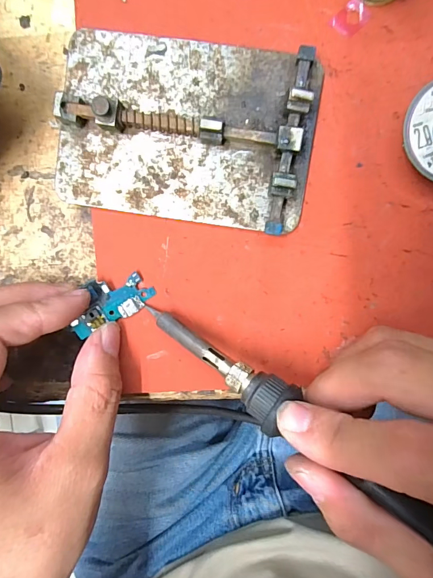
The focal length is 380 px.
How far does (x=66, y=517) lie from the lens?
14.7 cm

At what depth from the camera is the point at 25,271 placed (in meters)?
0.20

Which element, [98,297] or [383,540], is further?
[98,297]

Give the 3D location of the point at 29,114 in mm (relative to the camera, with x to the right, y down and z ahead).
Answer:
(-93, -87, 187)

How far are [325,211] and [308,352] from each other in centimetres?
6.8

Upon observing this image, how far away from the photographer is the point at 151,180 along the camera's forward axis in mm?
178

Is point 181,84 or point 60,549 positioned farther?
point 181,84

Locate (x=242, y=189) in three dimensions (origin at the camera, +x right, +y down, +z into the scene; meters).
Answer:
(0.012, -0.047, 0.176)

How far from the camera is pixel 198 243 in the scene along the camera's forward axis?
0.18 m

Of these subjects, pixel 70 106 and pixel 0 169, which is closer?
pixel 70 106

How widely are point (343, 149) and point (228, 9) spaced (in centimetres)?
8.3

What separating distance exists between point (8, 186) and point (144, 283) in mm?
85

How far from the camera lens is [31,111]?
0.19 metres

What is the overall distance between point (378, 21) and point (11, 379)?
245mm

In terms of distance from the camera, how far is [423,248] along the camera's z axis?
17.7 cm

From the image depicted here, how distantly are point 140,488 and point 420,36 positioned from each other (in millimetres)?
350

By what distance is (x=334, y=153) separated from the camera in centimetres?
17.6

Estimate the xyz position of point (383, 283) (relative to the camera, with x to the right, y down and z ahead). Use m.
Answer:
(0.080, -0.003, 0.180)

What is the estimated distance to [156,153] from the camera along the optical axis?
177mm

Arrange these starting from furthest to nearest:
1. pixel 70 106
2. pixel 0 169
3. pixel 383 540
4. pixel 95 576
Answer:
pixel 95 576 > pixel 0 169 > pixel 70 106 > pixel 383 540

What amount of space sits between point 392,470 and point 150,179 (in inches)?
5.92

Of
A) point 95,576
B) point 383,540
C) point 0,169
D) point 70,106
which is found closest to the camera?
point 383,540

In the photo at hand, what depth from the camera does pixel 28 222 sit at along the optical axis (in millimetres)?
192
